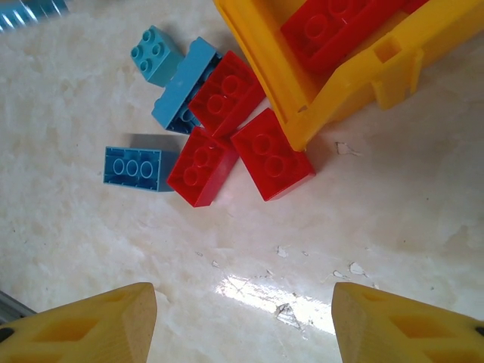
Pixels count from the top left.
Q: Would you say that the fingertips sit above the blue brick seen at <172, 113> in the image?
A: no
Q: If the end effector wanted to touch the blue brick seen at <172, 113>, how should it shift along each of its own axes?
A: 4.8 cm to the left, 2.8 cm up, 13.7 cm forward
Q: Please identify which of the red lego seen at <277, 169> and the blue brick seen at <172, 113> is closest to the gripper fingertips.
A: red lego
